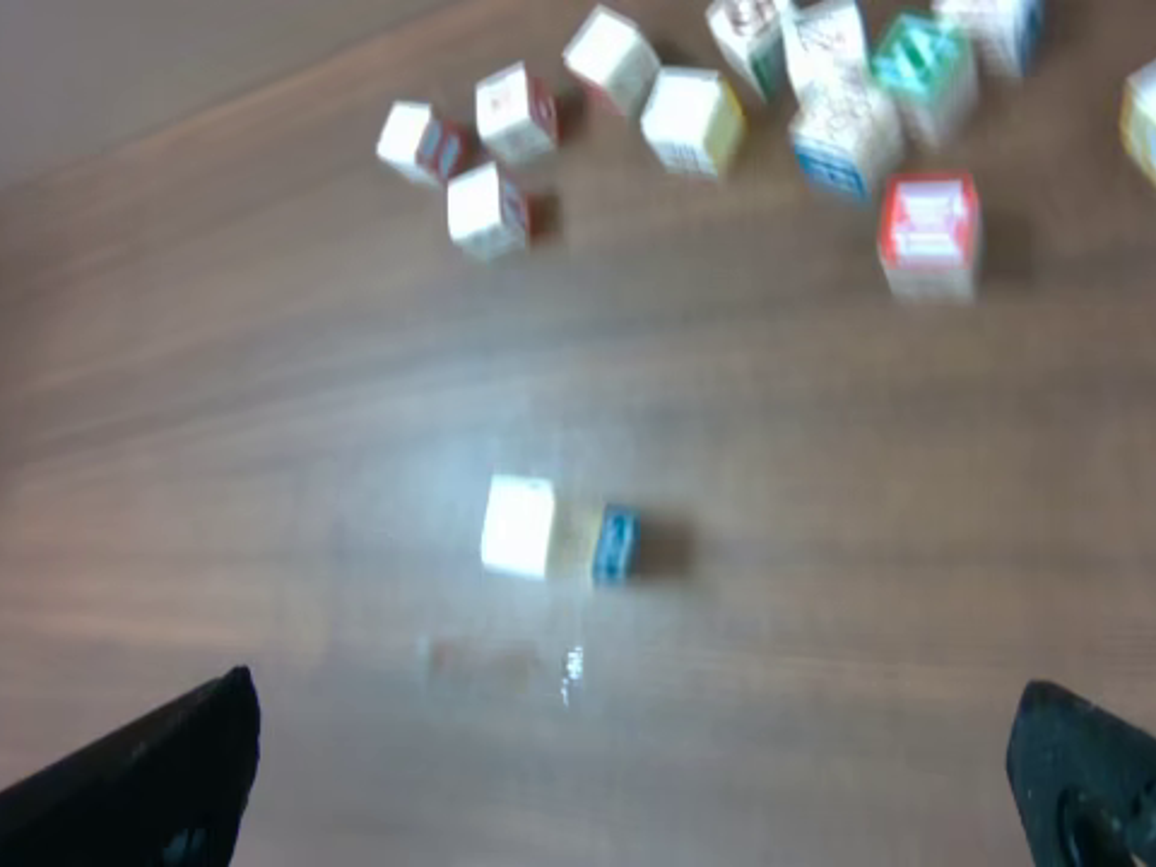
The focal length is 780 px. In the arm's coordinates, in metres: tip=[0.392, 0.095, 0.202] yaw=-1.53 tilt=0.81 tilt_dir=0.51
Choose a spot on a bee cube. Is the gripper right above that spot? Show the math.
Bee cube: at (425, 148)
Spot straight below the gripper: (891, 675)
Offset right in the picture ≈ -0.220 m
Offset up in the picture ≈ 0.271 m
Picture right, in the arm's axes = (cos(yaw), sin(yaw)) = (cos(-1.53), sin(-1.53)) = (0.041, -0.999)
Picture up, in the arm's axes = (-sin(yaw), cos(yaw)) = (0.999, 0.041)
Move = offset right × picture right + offset up × picture up = -0.220 × (0.041, -0.999) + 0.271 × (0.999, 0.041) = (0.262, 0.231) m
Target = tip + move = (0.392, 0.095) + (0.262, 0.231) = (0.654, 0.326) m
Distance to move = √(0.262² + 0.231²) = 0.349 m
Lined up (within 0.02 m)? 0.349 ≥ 0.02, so no
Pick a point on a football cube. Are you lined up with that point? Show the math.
Football cube: at (487, 205)
Spot straight below the gripper: (891, 675)
Offset right in the picture ≈ -0.172 m
Offset up in the picture ≈ 0.220 m
Picture right, in the arm's axes = (cos(yaw), sin(yaw)) = (cos(-1.53), sin(-1.53)) = (0.041, -0.999)
Picture up, in the arm's axes = (-sin(yaw), cos(yaw)) = (0.999, 0.041)
Move = offset right × picture right + offset up × picture up = -0.172 × (0.041, -0.999) + 0.220 × (0.999, 0.041) = (0.213, 0.181) m
Target = tip + move = (0.392, 0.095) + (0.213, 0.181) = (0.605, 0.276) m
Distance to move = √(0.213² + 0.181²) = 0.280 m
Lined up (within 0.02 m)? 0.280 ≥ 0.02, so no
